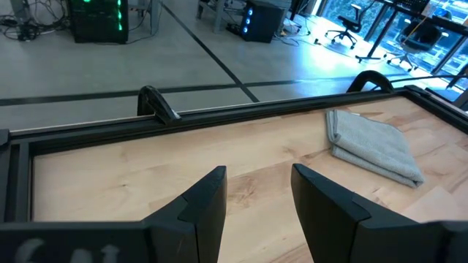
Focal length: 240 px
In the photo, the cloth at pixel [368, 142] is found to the right of the gripper.
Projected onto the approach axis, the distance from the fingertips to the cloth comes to 28.1 cm.
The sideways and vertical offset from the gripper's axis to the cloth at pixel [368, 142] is 21.6 cm right and 9.6 cm down.
